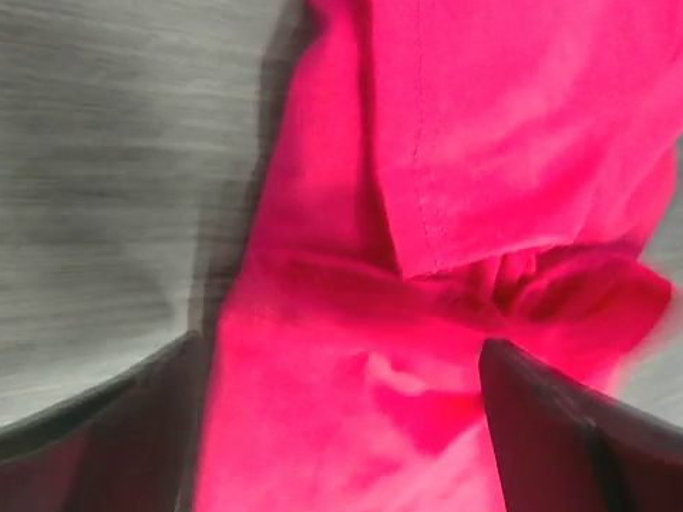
How far does the surface at <625, 157> lie from the point of view of this shot? In cm, please. Tell me briefly.
Roughly 20.7 centimeters.

What is the distance between the camera and the surface at <558, 179>? In cm, please. Tell me briefly.
18.1 centimeters.

Estimate how far from the lens the surface at <636, 290> is. In cm, please. Tell me briefly.
Estimated at 23.5 centimeters.

